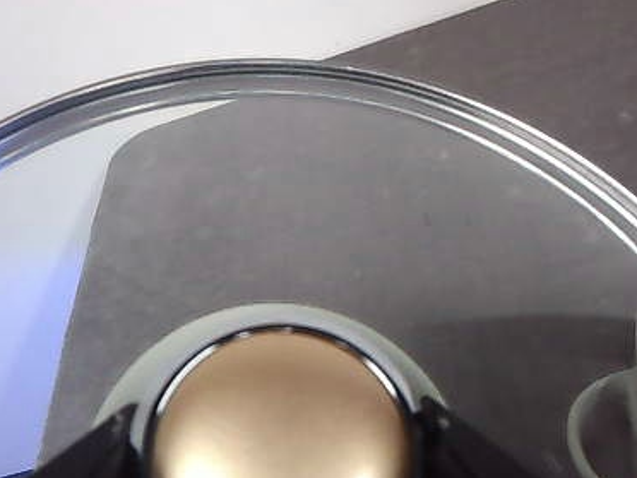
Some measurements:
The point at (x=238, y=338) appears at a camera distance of 0.113m.
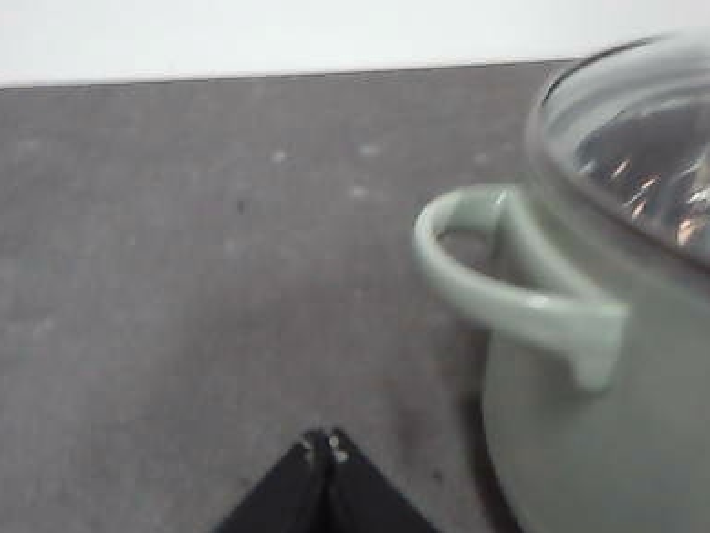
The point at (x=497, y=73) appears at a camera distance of 0.767m.
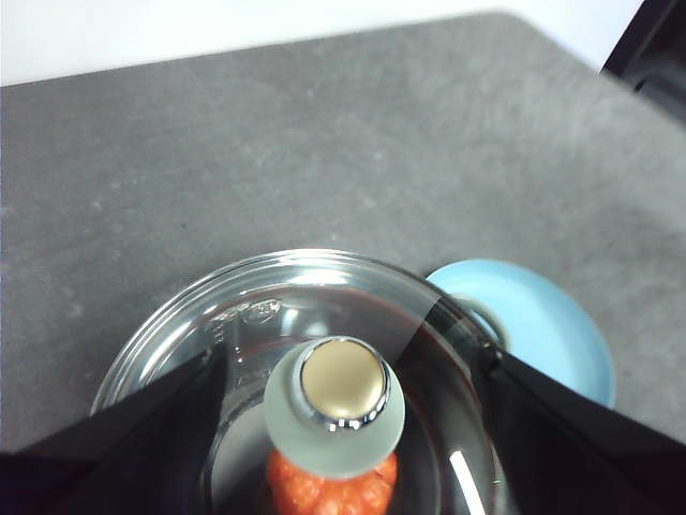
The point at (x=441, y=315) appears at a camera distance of 0.330m.
